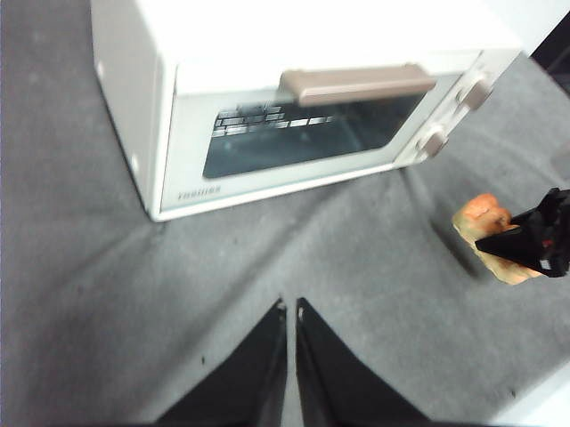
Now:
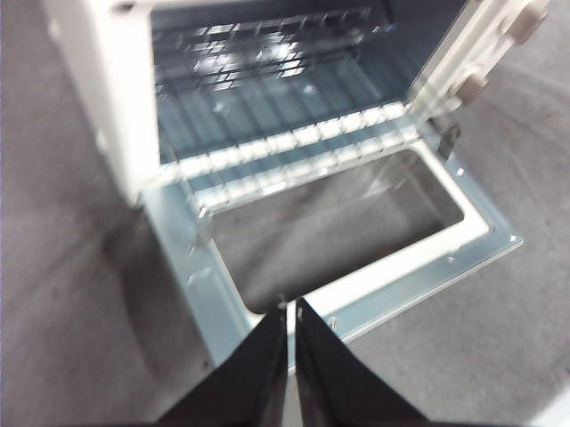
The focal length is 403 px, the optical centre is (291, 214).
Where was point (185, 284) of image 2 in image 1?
[193, 288]
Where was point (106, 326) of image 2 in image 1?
[121, 320]
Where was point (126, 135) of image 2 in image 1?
[162, 163]
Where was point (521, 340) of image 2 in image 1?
[471, 360]
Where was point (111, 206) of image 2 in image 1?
[131, 221]
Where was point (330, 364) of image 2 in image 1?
on the gripper
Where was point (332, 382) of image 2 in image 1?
on the gripper
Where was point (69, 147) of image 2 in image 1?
[98, 169]
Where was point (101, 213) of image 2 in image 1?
[122, 226]
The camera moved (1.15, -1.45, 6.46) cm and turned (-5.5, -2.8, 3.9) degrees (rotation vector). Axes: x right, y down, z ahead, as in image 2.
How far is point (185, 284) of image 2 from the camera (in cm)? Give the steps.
Same point in image 1: (193, 288)
Lens distortion: small
Without the rotation = (193, 288) rotated by (5.5, 2.8, -3.9) degrees = (219, 254)
Shift in x = 219 - 185 = 34 px
Pixels from centre = 219 - 291 = -72 px
Depth = (focal length * move right - pixels from centre * move ahead) / shift = (403 * 1.15 - (-72) * 6.46) / 34 = (463.45 - (-465.12)) / 34 = 928.57 / 34 = 27.3 cm
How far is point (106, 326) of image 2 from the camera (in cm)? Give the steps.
Same point in image 1: (121, 320)
Lens distortion: small
Without the rotation = (121, 320) rotated by (5.5, 2.8, -3.9) degrees = (153, 288)
Shift in x = 153 - 106 = 47 px
Pixels from centre = 153 - 291 = -138 px
Depth = (focal length * move right - pixels from centre * move ahead) / shift = (403 * 1.15 - (-138) * 6.46) / 47 = (463.45 - (-891.48)) / 47 = 1354.93 / 47 = 28.8 cm
